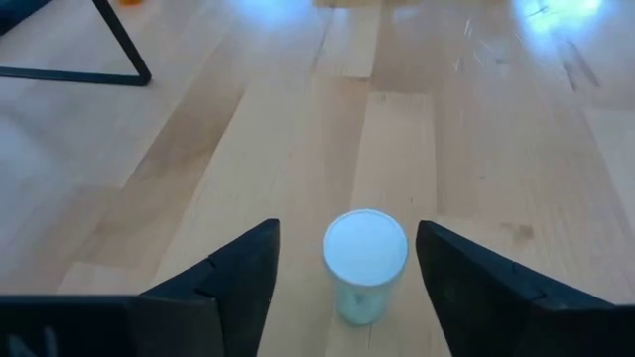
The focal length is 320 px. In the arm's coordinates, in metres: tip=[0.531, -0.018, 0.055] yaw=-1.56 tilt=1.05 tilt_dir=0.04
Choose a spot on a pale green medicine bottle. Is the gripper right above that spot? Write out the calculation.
Pale green medicine bottle: at (366, 263)
Where the gripper would land: (350, 237)
Error right in the picture ~ 0.004 m
Error up in the picture ~ -0.012 m
Picture right, in the arm's axes = (cos(yaw), sin(yaw)) = (cos(-1.56), sin(-1.56)) = (0.011, -1.000)
Picture up, in the arm's axes = (-sin(yaw), cos(yaw)) = (1.000, 0.011)
Move = error right * picture right + error up * picture up = 0.004 * (0.011, -1.000) + (-0.012) * (1.000, 0.011) = (-0.012, -0.004) m
Target = tip + move = (0.531, -0.018) + (-0.012, -0.004) = (0.519, -0.022) m
Length of the move = sqrt((-0.012)**2 + (-0.004)**2) = 0.013 m
Lined up (within 0.02 m)? 0.013 < 0.02, so yes
